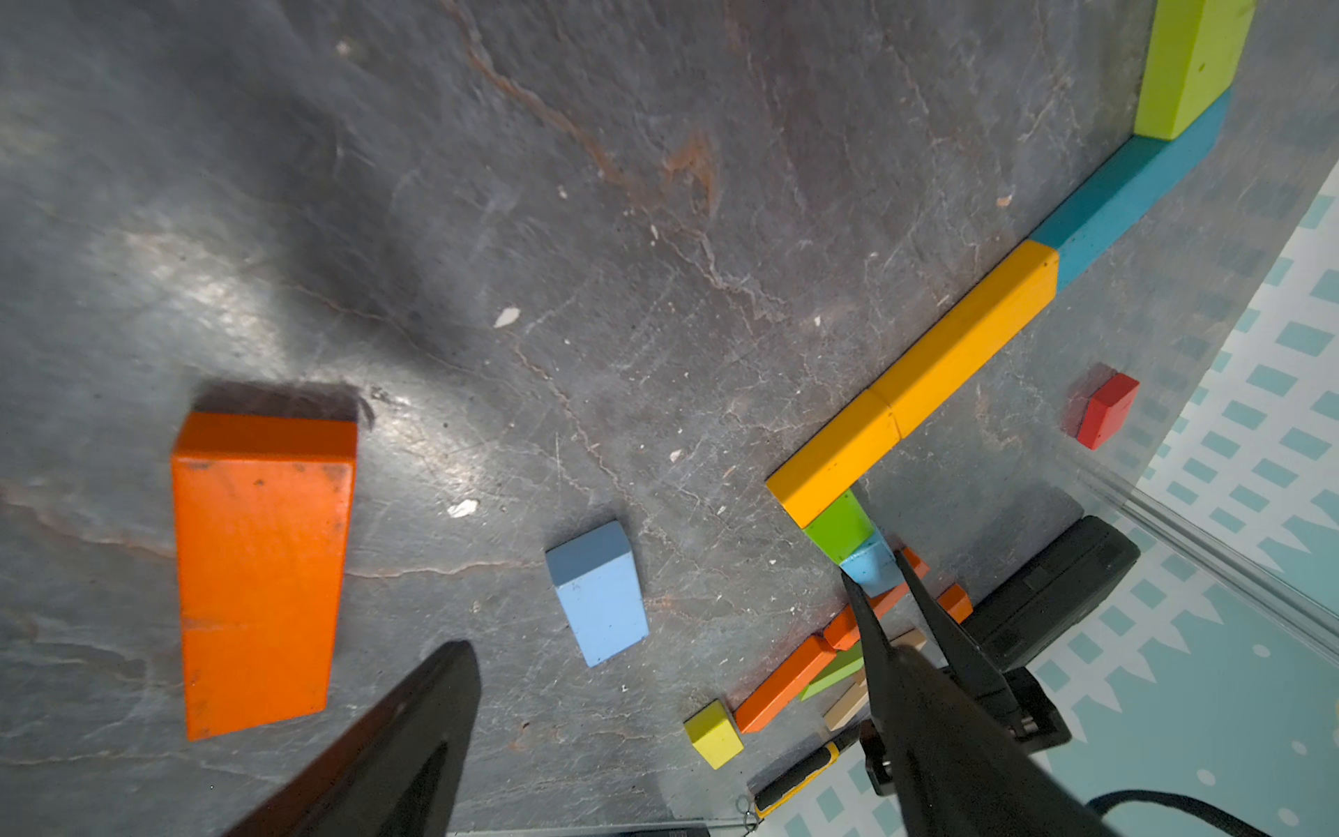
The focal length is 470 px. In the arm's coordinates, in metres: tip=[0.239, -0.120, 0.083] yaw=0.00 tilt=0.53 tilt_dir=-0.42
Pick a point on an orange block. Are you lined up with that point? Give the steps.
Orange block: at (262, 475)
Spot straight below the gripper: (564, 444)
Gap right in the image: about -0.062 m
Gap up in the image: about 0.030 m (as if seen from straight overhead; perspective puts the point's pixel below the landing spot)
Image right, in the arm's axes = (cos(yaw), sin(yaw)) = (cos(0.00), sin(0.00)) = (1.000, 0.000)
Image up, in the arm's axes = (-sin(yaw), cos(yaw)) = (0.000, 1.000)
Move = gap right * image right + gap up * image up = -0.062 * (1.000, 0.000) + 0.030 * (0.000, 1.000) = (-0.062, 0.030) m
Goal = tip + move = (0.239, -0.120) + (-0.062, 0.030) = (0.177, -0.090) m
Length of the move = sqrt((-0.062)^2 + 0.030^2) = 0.069 m
Lined up (within 0.02 m)? 0.069 >= 0.02, so no
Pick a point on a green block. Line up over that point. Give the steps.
Green block: at (839, 530)
Spot straight below the gripper: (564, 444)
Gap right in the image: about 0.124 m
Gap up in the image: about -0.098 m
Image right, in the arm's axes = (cos(yaw), sin(yaw)) = (cos(0.00), sin(0.00)) = (1.000, 0.000)
Image up, in the arm's axes = (-sin(yaw), cos(yaw)) = (0.000, 1.000)
Move = gap right * image right + gap up * image up = 0.124 * (1.000, 0.000) + (-0.098) * (0.000, 1.000) = (0.124, -0.098) m
Goal = tip + move = (0.239, -0.120) + (0.124, -0.098) = (0.363, -0.218) m
Length of the move = sqrt(0.124^2 + (-0.098)^2) = 0.158 m
Lined up before moving (within 0.02 m)? 0.158 >= 0.02, so no
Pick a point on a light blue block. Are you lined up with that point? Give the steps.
Light blue block: at (1146, 167)
Spot straight below the gripper: (564, 444)
Gap right in the image: about 0.246 m
Gap up in the image: about 0.050 m
Image right, in the arm's axes = (cos(yaw), sin(yaw)) = (cos(0.00), sin(0.00)) = (1.000, 0.000)
Image up, in the arm's axes = (-sin(yaw), cos(yaw)) = (0.000, 1.000)
Move = gap right * image right + gap up * image up = 0.246 * (1.000, 0.000) + 0.050 * (0.000, 1.000) = (0.246, 0.050) m
Goal = tip + move = (0.239, -0.120) + (0.246, 0.050) = (0.485, -0.070) m
Length of the move = sqrt(0.246^2 + 0.050^2) = 0.251 m
Lined up (within 0.02 m)? 0.251 >= 0.02, so no
